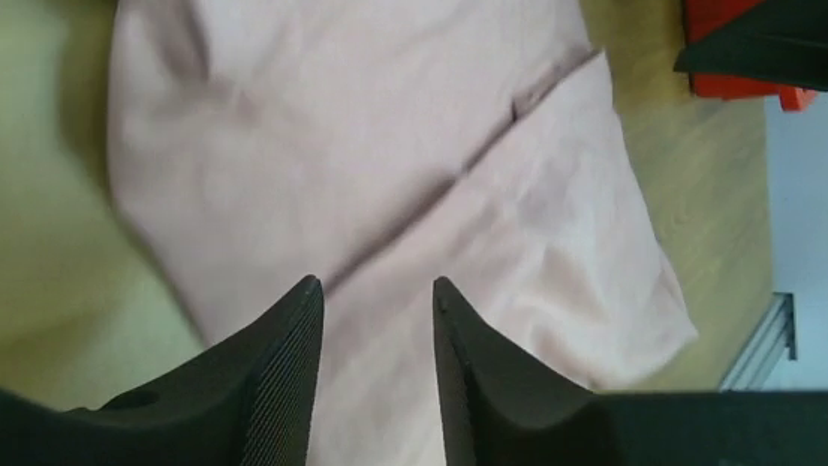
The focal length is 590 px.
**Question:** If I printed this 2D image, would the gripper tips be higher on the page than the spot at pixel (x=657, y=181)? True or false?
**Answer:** False.

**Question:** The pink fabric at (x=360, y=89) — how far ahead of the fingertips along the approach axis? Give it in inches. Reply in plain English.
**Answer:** The remaining forward travel before the fingers are even with the pink fabric at (x=360, y=89) is 4.1in.

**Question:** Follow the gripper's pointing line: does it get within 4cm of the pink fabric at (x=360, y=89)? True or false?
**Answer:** True

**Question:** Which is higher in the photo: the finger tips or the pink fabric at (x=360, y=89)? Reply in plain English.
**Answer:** The pink fabric at (x=360, y=89) is higher in the photo.

